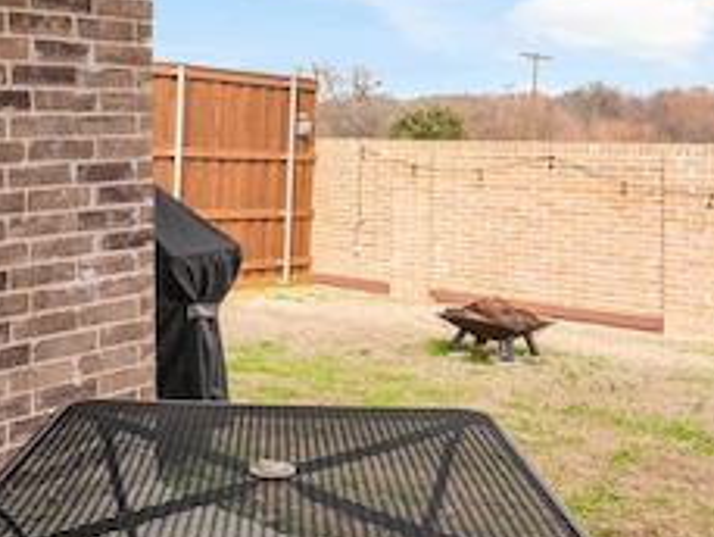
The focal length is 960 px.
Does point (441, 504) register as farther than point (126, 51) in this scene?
No

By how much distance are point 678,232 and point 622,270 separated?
602 millimetres

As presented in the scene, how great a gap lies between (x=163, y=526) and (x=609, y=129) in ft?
41.4

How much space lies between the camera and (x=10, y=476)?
147 cm

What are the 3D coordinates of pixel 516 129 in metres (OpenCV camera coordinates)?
(2.09, -1.90, 12.99)

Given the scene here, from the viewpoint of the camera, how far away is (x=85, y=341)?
2.92 meters

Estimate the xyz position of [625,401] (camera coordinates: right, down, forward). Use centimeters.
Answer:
(152, 72, 590)

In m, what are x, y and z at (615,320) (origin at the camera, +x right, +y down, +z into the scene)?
(2.13, 0.38, 8.47)

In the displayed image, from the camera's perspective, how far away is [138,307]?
10.1ft

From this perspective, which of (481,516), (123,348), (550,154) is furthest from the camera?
(550,154)

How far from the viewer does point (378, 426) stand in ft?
5.83

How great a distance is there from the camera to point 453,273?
9324 millimetres

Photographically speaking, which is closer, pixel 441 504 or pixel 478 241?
pixel 441 504

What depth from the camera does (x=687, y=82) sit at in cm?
1297

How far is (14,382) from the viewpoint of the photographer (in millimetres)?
2734

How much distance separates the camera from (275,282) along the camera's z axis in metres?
9.76

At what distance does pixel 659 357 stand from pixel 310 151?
13.5 feet

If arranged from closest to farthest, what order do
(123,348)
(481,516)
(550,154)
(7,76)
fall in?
(481,516) → (7,76) → (123,348) → (550,154)

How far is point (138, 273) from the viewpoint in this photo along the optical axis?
10.0 ft

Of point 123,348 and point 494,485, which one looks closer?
point 494,485

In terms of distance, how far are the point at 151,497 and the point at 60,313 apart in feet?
4.92

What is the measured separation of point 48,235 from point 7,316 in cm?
26

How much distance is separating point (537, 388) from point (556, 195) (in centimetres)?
295
